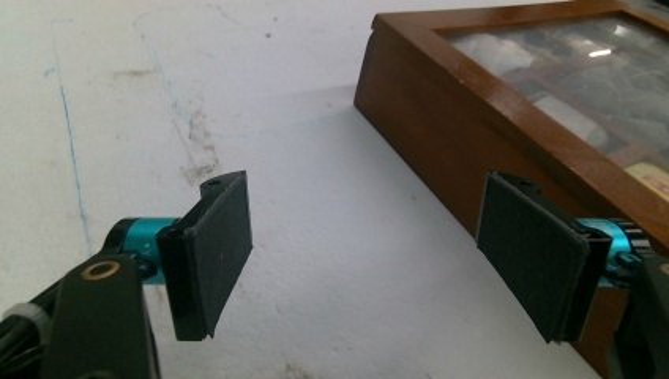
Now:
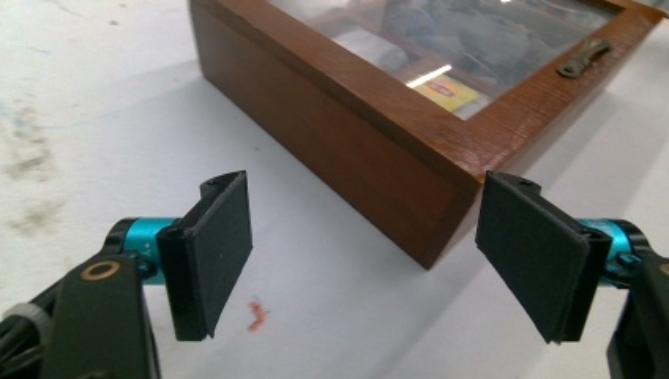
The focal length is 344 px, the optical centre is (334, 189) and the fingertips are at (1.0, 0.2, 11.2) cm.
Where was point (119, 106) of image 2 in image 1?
[276, 124]
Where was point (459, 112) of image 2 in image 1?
out of view
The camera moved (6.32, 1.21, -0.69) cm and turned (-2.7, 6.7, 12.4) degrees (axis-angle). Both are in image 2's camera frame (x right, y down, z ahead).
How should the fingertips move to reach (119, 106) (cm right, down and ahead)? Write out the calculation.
Match in image 1: (276, 124)
Lens distortion: small
With the camera's turn undone = (276, 124) rotated by (2.7, -6.7, -12.4) degrees = (218, 124)
Parallax in x = 218 − 119 = 99 px
Pixels from centre = 218 − 334 = -116 px
Depth = (focal length × move right − pixels from centre × move ahead) / parallax = (344 × 6.32 − (-116) × (-0.69)) / 99 = (2174.08 − 80.04) / 99 = 2094.04 / 99 = 21.2 cm
Right of the camera ≈ -13.5 cm
Down from the camera ≈ -5.1 cm
From the fingertips = (right, down, depth) − fingertips = (-13.5, -5.1, 21.2) − (1.0, 0.2, 11.2) = (-14.5, -5.3, 10.0) cm
Between the fingers? no
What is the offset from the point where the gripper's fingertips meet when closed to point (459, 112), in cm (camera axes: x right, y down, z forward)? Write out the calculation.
Match in image 1: out of view, so can't triangulate
Estimated depth ≈ 14.5 cm
Right of the camera = (x − centre x) × depth / focal length = (459 − 334) × 14.5 / 344 = 5.3 cm
Down from the camera = (y − centre y) × depth / focal length = (112 − 189) × 14.5 / 344 = -3.2 cm
From the fingertips = (right, down, depth) − fingertips = (5.3, -3.2, 14.5) − (1.0, 0.2, 11.2) = (4.3, -3.4, 3.3) cm
Between the fingers? no
